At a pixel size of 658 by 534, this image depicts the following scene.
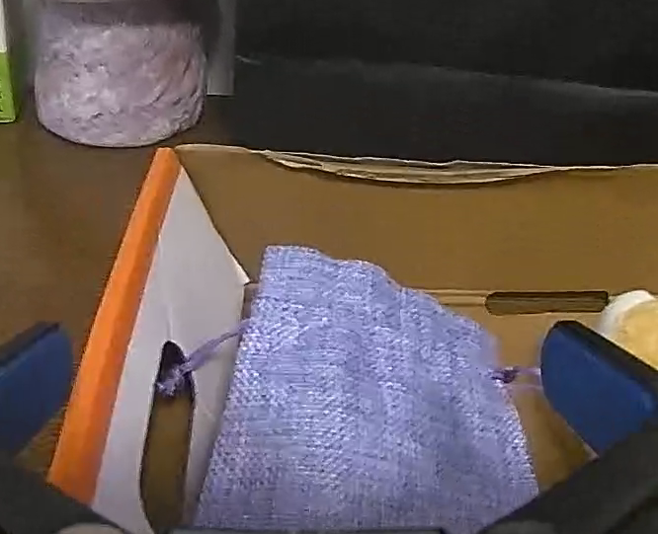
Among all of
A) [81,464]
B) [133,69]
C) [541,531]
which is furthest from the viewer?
[133,69]

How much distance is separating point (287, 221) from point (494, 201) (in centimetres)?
8.4

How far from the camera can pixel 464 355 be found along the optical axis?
23.9 cm

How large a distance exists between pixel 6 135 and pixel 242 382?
0.309 meters

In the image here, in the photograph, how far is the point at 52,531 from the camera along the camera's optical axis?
0.065 m

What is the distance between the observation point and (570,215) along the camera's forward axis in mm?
298

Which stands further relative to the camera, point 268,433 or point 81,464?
point 268,433

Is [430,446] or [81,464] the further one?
[430,446]

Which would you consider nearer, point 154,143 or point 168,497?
point 168,497

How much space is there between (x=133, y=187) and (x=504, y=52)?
21.4 centimetres

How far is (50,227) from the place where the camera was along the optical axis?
35.5 cm

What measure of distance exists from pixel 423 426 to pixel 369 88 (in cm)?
23.0

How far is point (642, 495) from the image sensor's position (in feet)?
0.234

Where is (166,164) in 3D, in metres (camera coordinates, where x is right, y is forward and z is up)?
(-0.059, 0.261, 0.036)

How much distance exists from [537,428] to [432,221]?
0.309 feet

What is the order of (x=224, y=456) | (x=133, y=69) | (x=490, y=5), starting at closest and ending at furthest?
1. (x=224, y=456)
2. (x=490, y=5)
3. (x=133, y=69)

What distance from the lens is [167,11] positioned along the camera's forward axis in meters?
0.393

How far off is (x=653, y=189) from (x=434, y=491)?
0.171m

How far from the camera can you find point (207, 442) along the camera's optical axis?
0.224 metres

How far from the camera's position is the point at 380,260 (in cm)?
30.9

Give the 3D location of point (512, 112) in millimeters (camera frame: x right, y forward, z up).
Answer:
(102, 394, 84)

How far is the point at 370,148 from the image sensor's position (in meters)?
0.409

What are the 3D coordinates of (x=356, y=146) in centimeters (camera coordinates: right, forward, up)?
(1.5, 40.9, 6.7)
